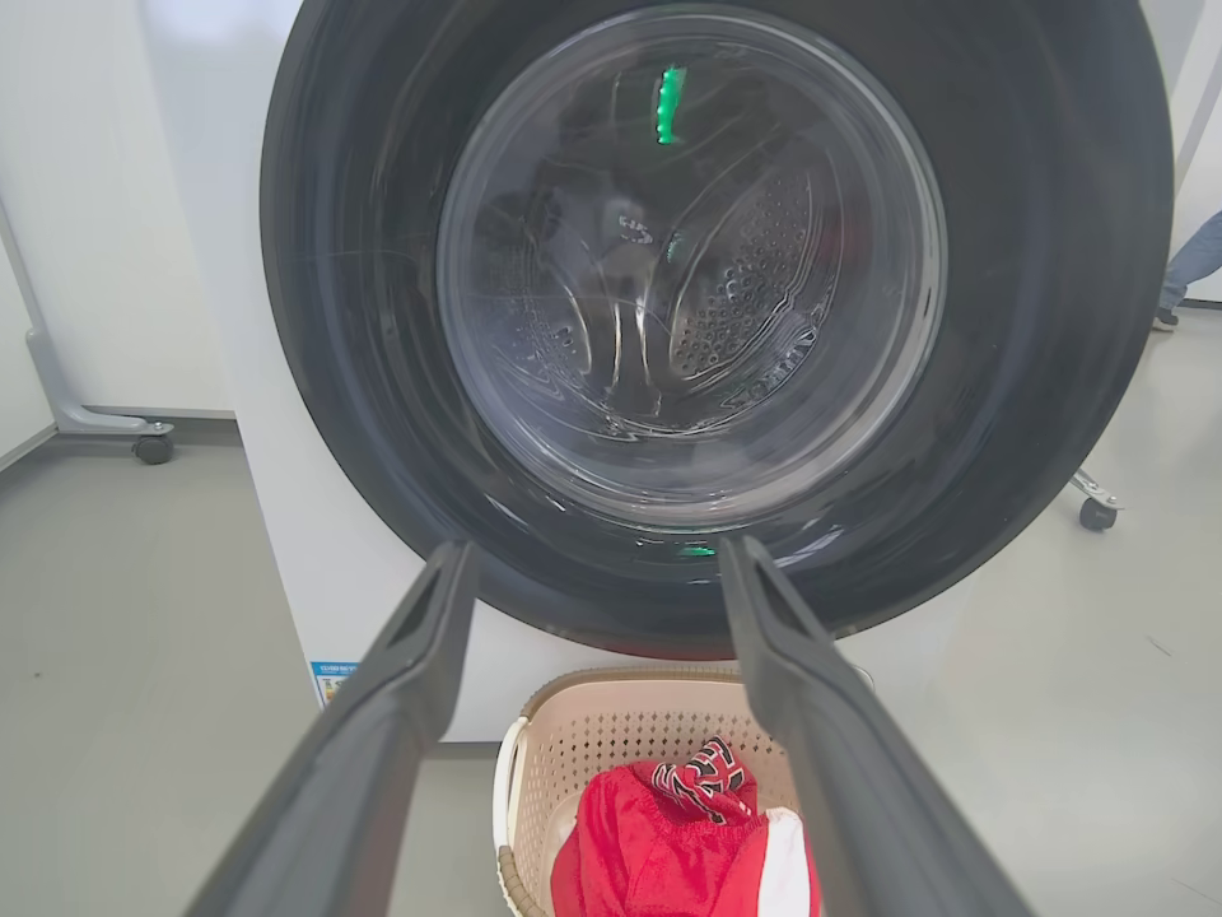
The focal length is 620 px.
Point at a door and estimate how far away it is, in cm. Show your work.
Position in the image: (1046, 317)
Opposite edges: (278, 329), (1148, 329)
Size in pixels = 1148 - 278 = 870 px
True size ≈ 48.8 cm
Distance from the camera = focal length × true size / size in pixels = 620 × 48.8 / 870 = 34.8 cm
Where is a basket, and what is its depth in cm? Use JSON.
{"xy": [601, 694], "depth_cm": 55.7}
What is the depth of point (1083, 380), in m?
0.338
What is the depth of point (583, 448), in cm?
48.4
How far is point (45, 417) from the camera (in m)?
1.095
